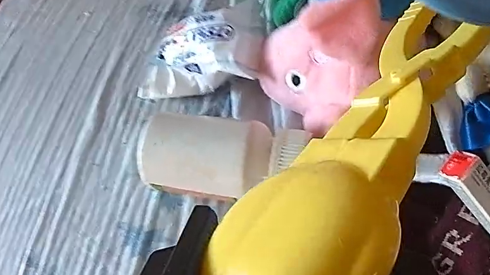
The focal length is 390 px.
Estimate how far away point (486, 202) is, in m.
0.14
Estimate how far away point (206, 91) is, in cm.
28.0
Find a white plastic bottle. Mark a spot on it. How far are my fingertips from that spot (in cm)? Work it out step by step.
Where the fingertips would meet: at (287, 215), depth ≈ 13.1 cm
White plastic bottle: at (216, 157), depth ≈ 20.3 cm
Forward = object depth - fingertip depth = 20.3 - 13.1 = 7.2 cm
Right of the fingertips ≈ -3.8 cm
Down from the fingertips ≈ -1.2 cm
Straight-line distance = sqrt(forward^2 + right^2 + down^2) = sqrt(7.2^2 + (-3.8)^2 + (-1.2)^2) = 8.2 cm
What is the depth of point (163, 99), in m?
0.28
